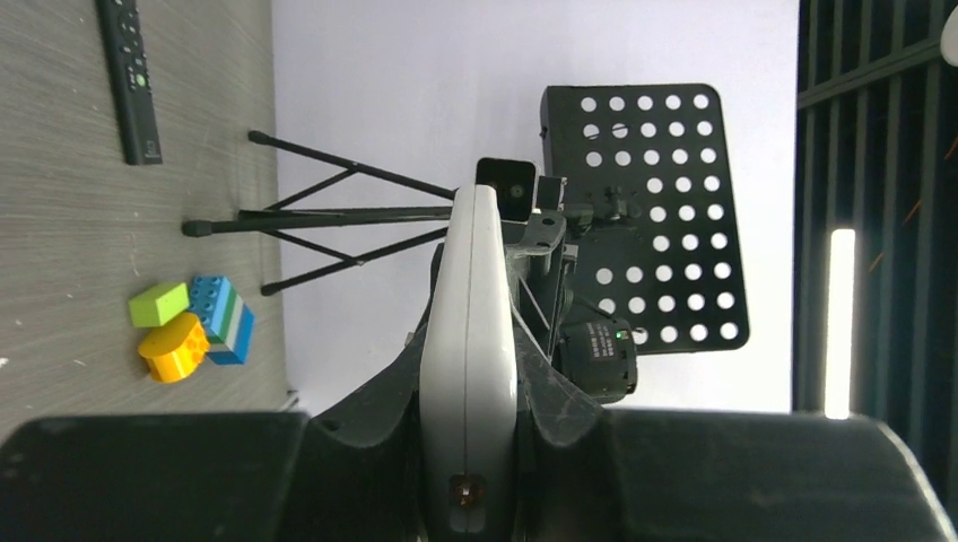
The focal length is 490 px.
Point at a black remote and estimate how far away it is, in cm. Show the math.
Location: (141, 157)
Endpoints: (112, 84), (148, 78)
Apparent size = √((148 - 112)² + (84 - 78)²) = 36 px
Real size ≈ 3.0 cm
Depth = focal length · real size / apparent size = 490 · 3.0 / 36 = 40.8 cm
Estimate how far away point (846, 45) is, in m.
2.191
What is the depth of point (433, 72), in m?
0.839
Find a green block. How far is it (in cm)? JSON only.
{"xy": [160, 302], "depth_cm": 42.4}
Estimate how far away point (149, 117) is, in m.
0.430
